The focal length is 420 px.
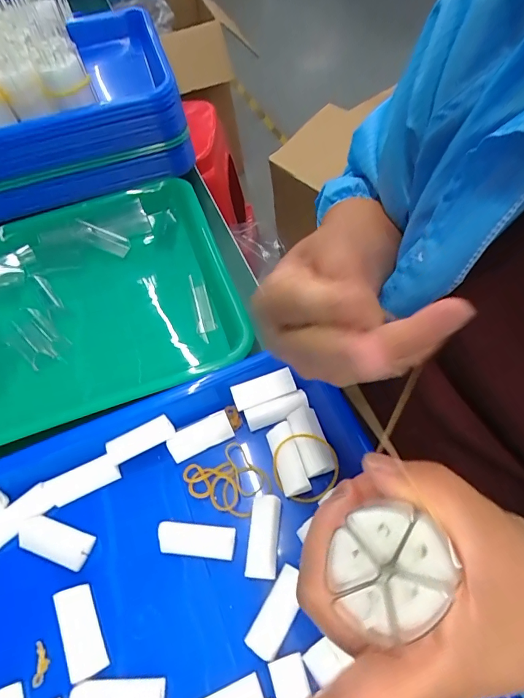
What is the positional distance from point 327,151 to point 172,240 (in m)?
0.64

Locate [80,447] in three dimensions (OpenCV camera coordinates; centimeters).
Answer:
(-12.5, 6.8, 28.6)

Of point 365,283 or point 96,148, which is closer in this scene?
point 365,283

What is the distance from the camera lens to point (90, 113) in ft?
1.21

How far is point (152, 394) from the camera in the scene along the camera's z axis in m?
0.30

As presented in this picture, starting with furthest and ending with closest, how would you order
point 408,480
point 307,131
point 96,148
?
point 307,131 > point 96,148 > point 408,480

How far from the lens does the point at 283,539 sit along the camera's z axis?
256 mm

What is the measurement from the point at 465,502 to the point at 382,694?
0.07m

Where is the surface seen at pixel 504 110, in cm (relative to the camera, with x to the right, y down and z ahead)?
(12.4, -12.2, 21.3)

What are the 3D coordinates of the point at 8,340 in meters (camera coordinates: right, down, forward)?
(-0.222, -0.008, 0.365)

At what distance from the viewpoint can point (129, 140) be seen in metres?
0.40

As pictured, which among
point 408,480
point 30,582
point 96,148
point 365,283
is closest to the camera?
point 408,480

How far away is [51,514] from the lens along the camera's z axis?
0.925ft

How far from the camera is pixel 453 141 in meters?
0.24

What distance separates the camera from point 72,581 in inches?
10.06

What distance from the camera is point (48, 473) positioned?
28.3 centimetres

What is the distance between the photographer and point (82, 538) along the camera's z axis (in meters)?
0.27

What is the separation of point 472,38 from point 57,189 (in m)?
0.37

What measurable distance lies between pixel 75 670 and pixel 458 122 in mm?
367

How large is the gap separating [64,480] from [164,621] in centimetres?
11.2

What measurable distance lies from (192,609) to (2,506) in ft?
0.47

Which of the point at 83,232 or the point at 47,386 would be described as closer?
the point at 47,386

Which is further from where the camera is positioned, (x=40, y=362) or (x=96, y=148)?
(x=96, y=148)
